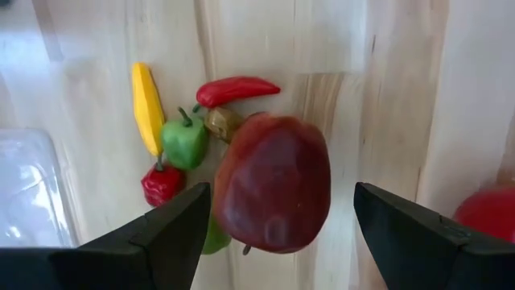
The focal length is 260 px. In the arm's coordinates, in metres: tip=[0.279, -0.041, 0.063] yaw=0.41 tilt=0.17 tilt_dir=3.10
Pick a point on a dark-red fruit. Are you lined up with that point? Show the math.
Dark-red fruit: pixel (273, 181)
Spot straight below the gripper: (286, 176)
Offset right in the image: about -0.005 m
Offset up in the image: about -0.002 m
Image right, in the arm's axes = (cos(yaw), sin(yaw)) = (cos(0.41), sin(0.41)) = (0.917, 0.399)
Image up, in the arm's axes = (-sin(yaw), cos(yaw)) = (-0.399, 0.917)
Move = offset right * image right + offset up * image up = -0.005 * (0.917, 0.399) + (-0.002) * (-0.399, 0.917) = (-0.004, -0.004) m
Goal = tip + move = (0.279, -0.041) + (-0.004, -0.004) = (0.275, -0.045) m
Length of the move = sqrt((-0.004)^2 + (-0.004)^2) = 0.006 m
Lined up (within 0.02 m)? 0.006 < 0.02, so yes
